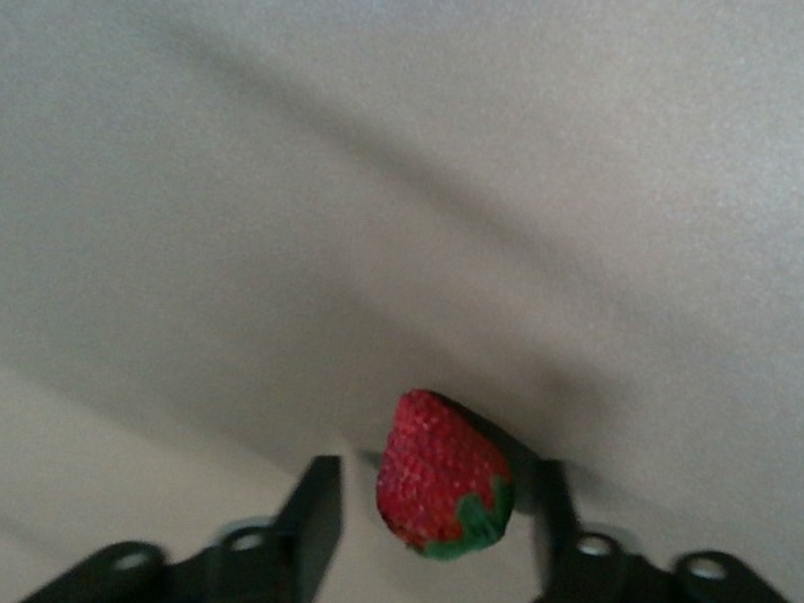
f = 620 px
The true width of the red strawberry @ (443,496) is 3.1 cm.
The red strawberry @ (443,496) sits 13.3 cm from the camera.
